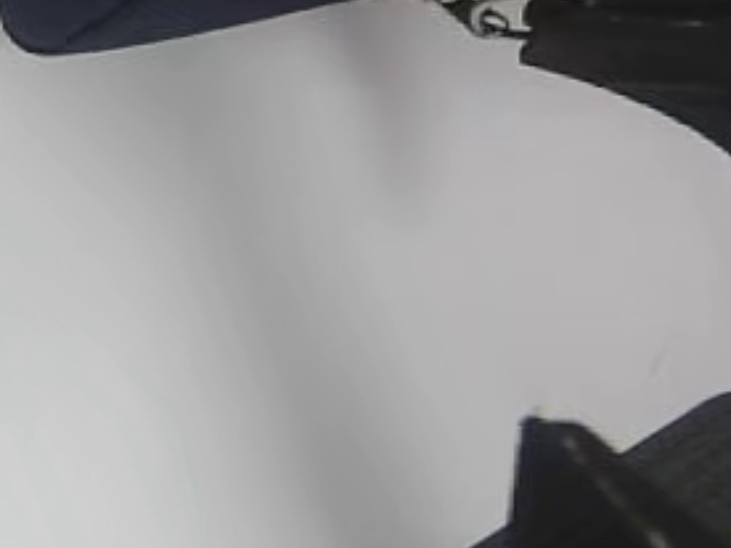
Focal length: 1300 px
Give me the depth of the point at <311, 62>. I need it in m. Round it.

Approx. 0.45 metres

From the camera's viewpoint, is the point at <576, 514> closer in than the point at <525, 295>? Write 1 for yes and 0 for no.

1

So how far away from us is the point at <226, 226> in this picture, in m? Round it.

Approx. 0.43 metres

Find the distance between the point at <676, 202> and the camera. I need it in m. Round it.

Approx. 0.52 metres

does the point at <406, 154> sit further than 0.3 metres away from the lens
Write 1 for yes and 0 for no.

1

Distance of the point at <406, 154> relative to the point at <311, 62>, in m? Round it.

Approx. 0.05 metres

